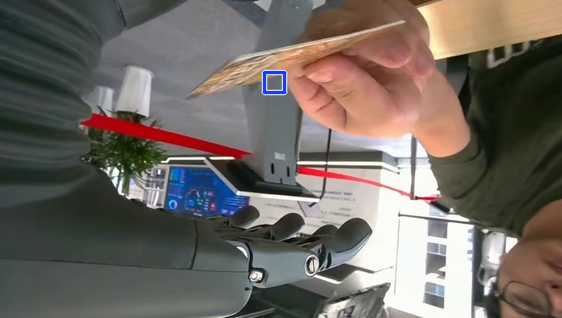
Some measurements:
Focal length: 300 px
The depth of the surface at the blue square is 1.6m.
